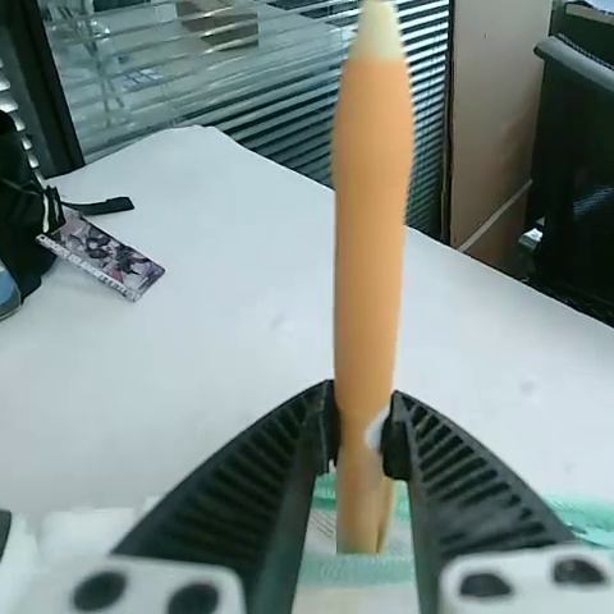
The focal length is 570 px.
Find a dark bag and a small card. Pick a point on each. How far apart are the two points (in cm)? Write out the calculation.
Dark bag: at (3, 193), depth ≈ 48.7 cm
Small card: at (102, 248), depth ≈ 54.7 cm
Offset in the image plane ≈ 6.8 cm
Depth offset = 54.7 − 48.7 = 6.0 cm
Total distance = √(offset in the image plane² + depth offset²) = √(6.8² + 6.0²) = 9.1 cm
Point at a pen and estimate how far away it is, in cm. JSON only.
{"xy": [371, 256], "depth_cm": 11.6}
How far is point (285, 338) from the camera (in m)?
0.523
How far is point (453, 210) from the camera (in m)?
1.394
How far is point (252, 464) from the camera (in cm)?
10.4
